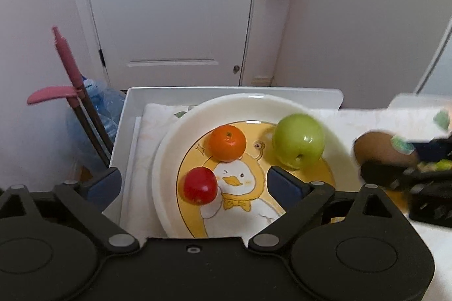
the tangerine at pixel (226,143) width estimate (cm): 4
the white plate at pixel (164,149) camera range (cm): 22
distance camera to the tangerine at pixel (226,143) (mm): 225
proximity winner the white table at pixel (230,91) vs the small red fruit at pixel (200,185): small red fruit
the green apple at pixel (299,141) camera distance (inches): 8
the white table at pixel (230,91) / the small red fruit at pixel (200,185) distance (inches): 5
